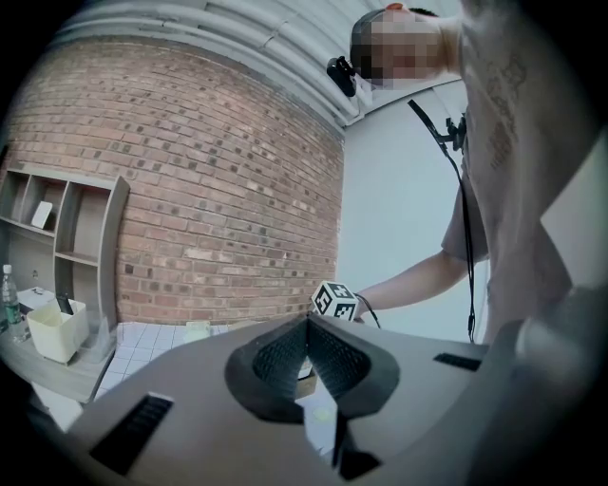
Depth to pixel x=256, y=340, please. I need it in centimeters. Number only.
6.5
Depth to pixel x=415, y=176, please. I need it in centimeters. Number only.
82.4
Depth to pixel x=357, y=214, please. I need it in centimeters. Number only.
115.2
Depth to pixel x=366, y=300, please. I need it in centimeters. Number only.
30.5
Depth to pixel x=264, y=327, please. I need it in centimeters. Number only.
8.3
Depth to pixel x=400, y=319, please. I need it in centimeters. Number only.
76.6
